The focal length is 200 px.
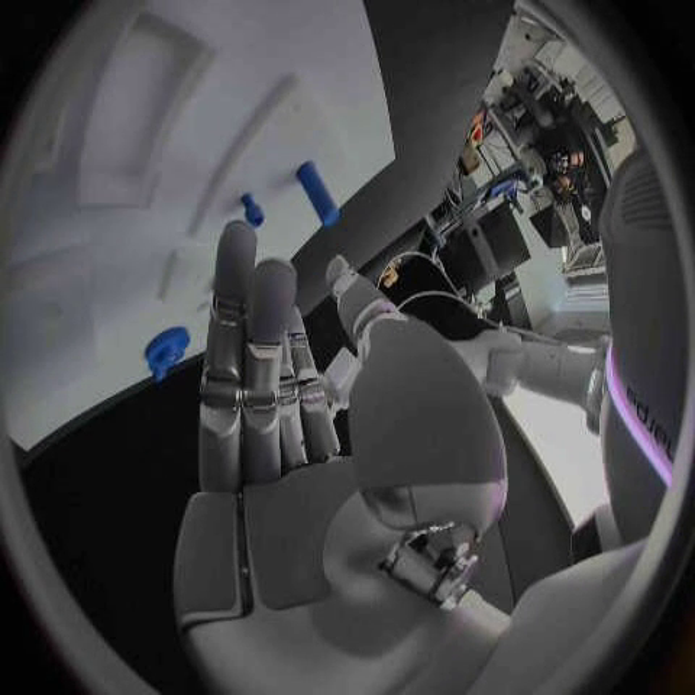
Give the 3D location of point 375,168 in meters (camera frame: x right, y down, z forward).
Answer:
(0.039, -0.165, 0.189)

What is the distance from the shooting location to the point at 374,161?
174mm

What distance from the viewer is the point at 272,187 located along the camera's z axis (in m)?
0.125

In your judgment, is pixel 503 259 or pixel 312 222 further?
pixel 503 259

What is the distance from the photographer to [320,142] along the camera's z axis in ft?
0.379

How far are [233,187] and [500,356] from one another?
0.478 metres

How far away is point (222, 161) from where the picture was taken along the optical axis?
0.081 metres

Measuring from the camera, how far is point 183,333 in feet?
0.614

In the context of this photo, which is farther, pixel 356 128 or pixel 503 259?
pixel 503 259

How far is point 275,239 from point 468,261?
3.874 feet

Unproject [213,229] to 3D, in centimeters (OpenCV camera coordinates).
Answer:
(-9.7, -7.1, 11.8)

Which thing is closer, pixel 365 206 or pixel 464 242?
pixel 365 206

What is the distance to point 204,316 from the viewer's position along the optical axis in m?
0.214

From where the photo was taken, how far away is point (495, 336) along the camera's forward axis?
354mm

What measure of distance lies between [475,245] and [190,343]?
126.3 centimetres

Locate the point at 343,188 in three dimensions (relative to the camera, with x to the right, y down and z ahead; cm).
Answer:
(0.2, -14.1, 19.2)

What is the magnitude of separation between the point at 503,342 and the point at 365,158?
1.299 ft

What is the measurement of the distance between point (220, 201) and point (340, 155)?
106 mm

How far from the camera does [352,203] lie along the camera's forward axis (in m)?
0.241

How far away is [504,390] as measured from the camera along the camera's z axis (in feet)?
1.079

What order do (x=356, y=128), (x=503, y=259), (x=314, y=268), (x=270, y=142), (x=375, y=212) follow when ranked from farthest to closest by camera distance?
(x=503, y=259), (x=314, y=268), (x=375, y=212), (x=356, y=128), (x=270, y=142)

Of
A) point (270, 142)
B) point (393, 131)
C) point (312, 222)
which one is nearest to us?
point (270, 142)

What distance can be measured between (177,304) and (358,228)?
0.301 metres
